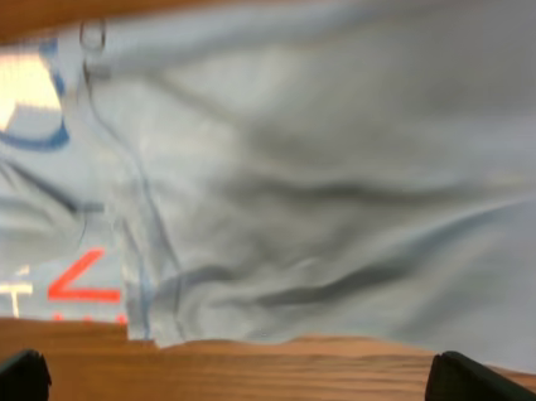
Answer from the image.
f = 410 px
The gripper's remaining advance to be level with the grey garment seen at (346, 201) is 11.1 cm.
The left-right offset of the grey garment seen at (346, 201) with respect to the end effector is 5.2 cm to the right.
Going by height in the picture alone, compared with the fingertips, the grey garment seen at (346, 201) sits higher.
